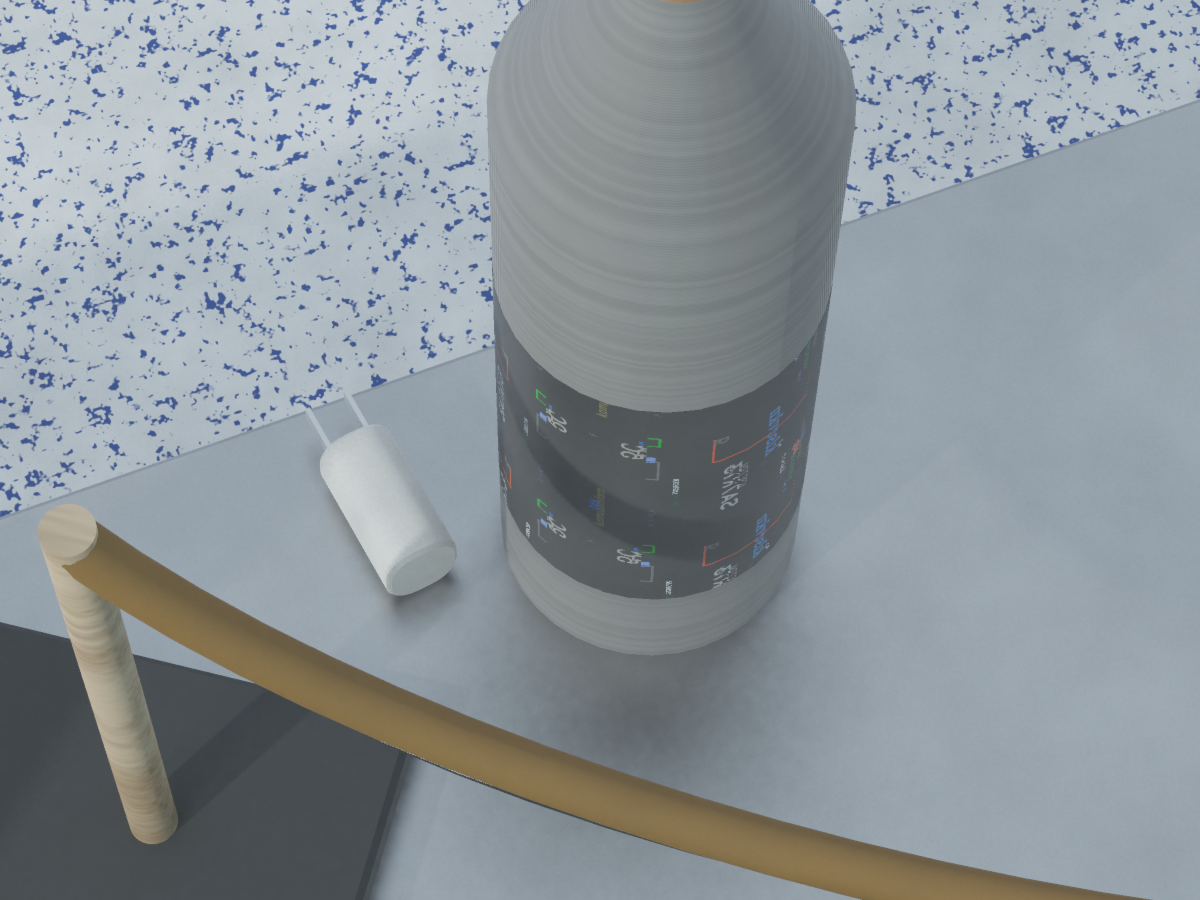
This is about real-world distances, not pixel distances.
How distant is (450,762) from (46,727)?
17.8 centimetres

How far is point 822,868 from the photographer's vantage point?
0.856 meters

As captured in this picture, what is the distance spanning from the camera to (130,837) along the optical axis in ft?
3.164

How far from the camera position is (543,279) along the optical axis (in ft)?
2.733

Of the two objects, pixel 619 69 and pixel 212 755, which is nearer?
pixel 619 69

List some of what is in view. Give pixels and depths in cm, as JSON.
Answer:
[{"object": "charger", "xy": [385, 505], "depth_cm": 100.0}]

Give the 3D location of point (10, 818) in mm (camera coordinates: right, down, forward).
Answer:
(-165, 103, 967)

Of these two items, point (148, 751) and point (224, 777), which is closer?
point (148, 751)

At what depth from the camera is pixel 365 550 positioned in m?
1.009

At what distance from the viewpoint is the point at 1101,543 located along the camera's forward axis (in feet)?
3.363

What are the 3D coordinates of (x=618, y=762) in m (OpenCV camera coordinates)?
(0.005, 0.090, 0.992)

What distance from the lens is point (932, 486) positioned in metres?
1.033

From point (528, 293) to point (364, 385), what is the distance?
3.027 feet

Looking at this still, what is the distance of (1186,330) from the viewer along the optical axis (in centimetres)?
105.8

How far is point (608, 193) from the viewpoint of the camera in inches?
31.20

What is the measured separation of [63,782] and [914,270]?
30.5cm

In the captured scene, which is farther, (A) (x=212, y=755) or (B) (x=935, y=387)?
(B) (x=935, y=387)

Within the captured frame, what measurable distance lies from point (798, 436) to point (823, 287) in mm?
76
